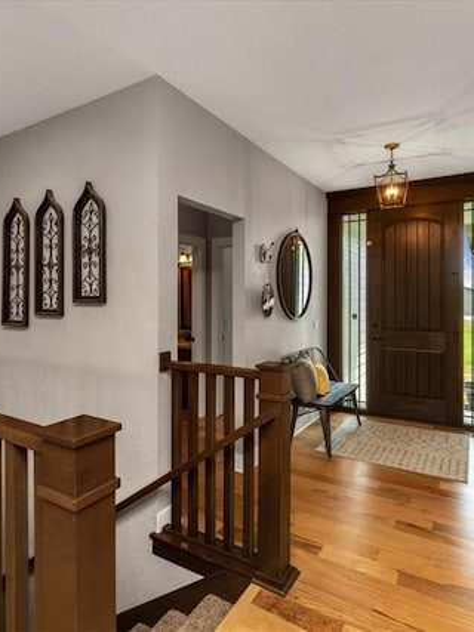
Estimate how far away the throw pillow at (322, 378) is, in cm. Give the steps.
Opposite edges: (316, 356), (322, 396)
Real size ≈ 38.7 cm
Size in the image = √((322 - 316)² + (396 - 356)²) = 40 px
Focal length ≈ 420 px
Distance = focal length · real size / size in the image = 420 · 38.7 / 40 = 406.4 cm
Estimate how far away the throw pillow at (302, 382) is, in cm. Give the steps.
Opposite edges: (300, 357), (306, 402)
Real size ≈ 39.4 cm
Size in the image = √((306 - 300)² + (402 - 357)²) = 45 px
Distance = focal length · real size / size in the image = 420 · 39.4 / 45 = 367.7 cm
